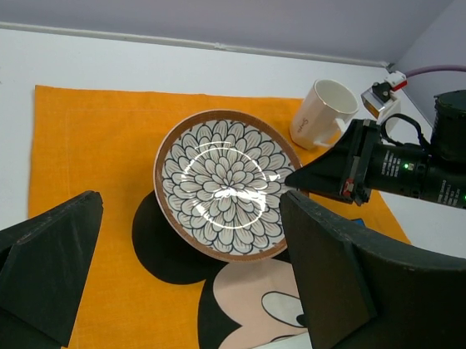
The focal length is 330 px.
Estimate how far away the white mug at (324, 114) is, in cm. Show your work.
Actual size ≈ 12.4 cm
Endpoints: (304, 147), (342, 86)
Size in the image = √((342 − 304)² + (147 − 86)²) = 72 px
Distance = focal length × actual size ÷ size in the image = 330 × 12.4 ÷ 72 = 56.8 cm
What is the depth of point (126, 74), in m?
0.585
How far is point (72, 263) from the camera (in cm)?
11.8
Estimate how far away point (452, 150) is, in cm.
31.9
